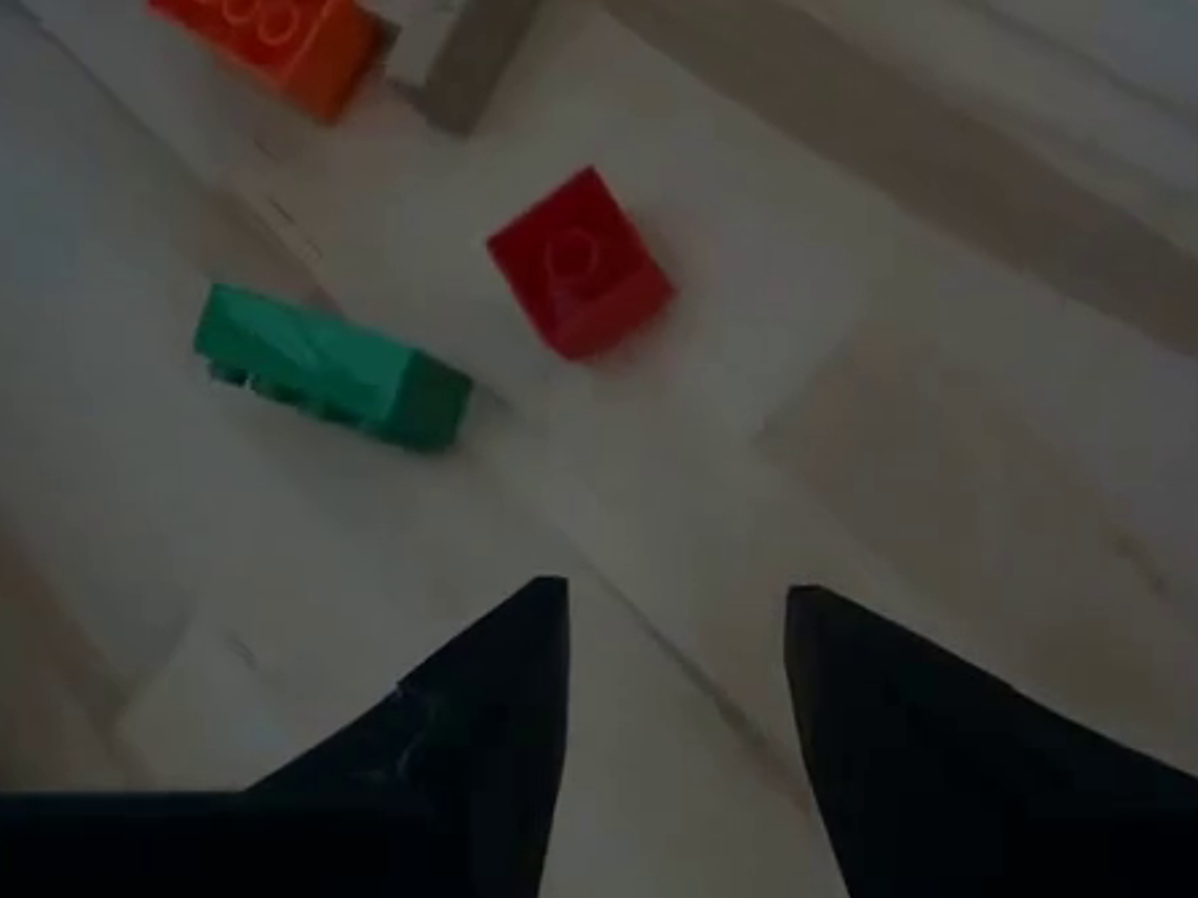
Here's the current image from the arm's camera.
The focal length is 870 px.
So how long's the green brick, in inches? Reply in plain English.
Answer: In the real world, the longest dimension of the green brick is about 2.8 inches.
I'm about to grab the green brick. How wide is it, in inches? Reply in plain English.
Answer: The green brick is approximately 0.9 inches in width.
Tell me the distance between the camera and the green brick. In inches, please. Reply in plain English.
Answer: Measured from the camera, the green brick is 8.2 inches away.
